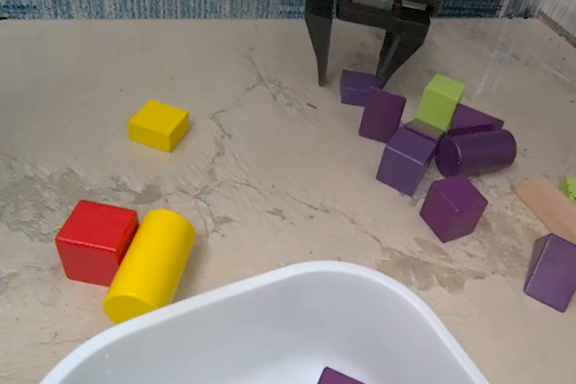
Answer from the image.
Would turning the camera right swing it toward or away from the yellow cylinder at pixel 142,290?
Away from

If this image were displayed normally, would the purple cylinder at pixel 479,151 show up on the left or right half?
Right

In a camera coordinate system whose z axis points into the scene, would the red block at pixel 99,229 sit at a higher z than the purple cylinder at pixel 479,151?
No

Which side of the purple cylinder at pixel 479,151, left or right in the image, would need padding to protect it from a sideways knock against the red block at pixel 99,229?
Left

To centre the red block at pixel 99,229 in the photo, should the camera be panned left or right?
Left

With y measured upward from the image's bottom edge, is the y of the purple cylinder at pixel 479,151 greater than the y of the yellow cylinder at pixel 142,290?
Yes

